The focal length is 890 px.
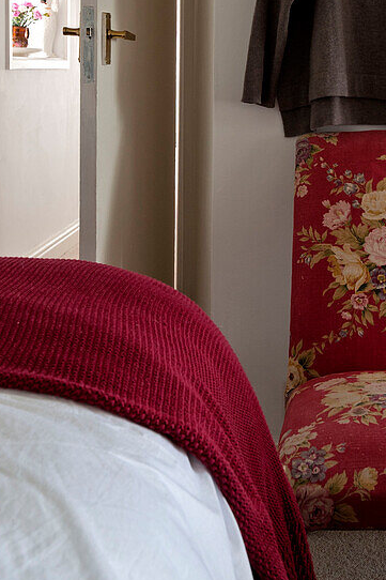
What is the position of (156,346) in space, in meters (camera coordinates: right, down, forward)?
(-0.04, 0.06, 0.98)

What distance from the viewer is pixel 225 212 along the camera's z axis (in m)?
2.16

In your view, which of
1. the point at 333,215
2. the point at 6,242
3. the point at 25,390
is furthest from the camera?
the point at 6,242

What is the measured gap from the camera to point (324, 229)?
184cm

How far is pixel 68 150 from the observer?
5.33 meters

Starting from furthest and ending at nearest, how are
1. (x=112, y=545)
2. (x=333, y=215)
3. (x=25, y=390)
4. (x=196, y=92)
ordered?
(x=196, y=92)
(x=333, y=215)
(x=25, y=390)
(x=112, y=545)

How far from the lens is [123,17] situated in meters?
2.20

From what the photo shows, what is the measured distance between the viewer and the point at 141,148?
243cm

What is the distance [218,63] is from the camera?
6.88ft

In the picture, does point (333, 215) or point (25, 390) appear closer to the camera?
point (25, 390)

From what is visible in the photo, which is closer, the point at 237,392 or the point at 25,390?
the point at 25,390

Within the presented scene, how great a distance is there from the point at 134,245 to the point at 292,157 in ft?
1.75

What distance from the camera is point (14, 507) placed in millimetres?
589

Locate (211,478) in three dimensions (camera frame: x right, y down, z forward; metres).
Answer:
(0.02, 0.17, 0.84)

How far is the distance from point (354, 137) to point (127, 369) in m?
1.15

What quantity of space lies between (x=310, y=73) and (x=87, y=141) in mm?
544

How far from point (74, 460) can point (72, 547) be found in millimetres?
107

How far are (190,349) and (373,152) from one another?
93cm

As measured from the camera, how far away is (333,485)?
1357 mm

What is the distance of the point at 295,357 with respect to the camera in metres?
1.85

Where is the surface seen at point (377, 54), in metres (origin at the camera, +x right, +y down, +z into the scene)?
(0.42, -0.53, 1.96)

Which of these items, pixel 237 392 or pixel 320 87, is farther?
pixel 320 87

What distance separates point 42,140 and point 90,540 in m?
4.33
